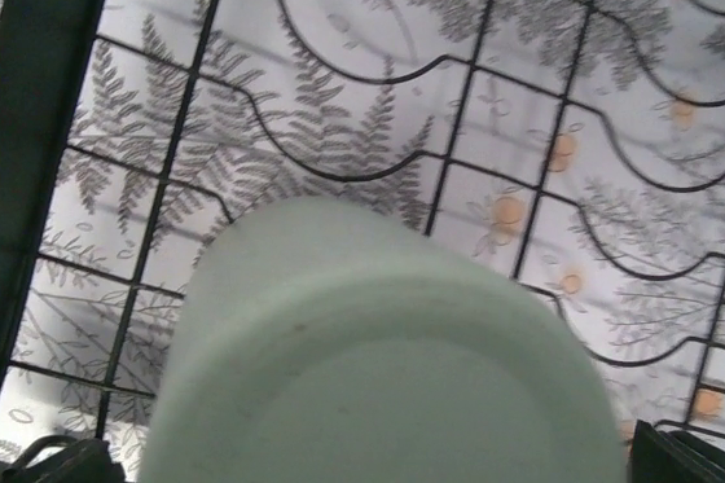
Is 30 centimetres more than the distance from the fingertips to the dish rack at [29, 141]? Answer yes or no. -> Yes.
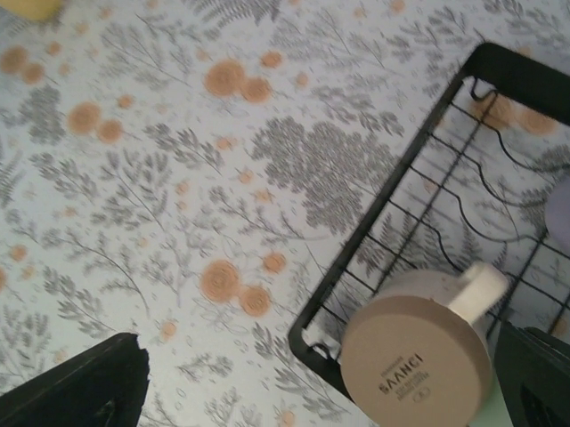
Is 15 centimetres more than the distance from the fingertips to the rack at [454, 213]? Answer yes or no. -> No.
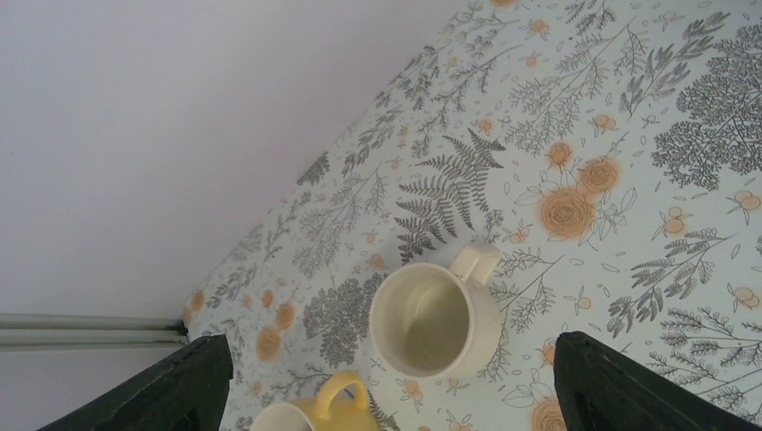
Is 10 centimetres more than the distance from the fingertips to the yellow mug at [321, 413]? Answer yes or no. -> No.
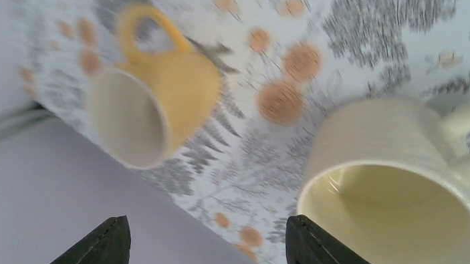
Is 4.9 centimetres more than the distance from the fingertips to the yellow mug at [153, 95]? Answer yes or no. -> No.
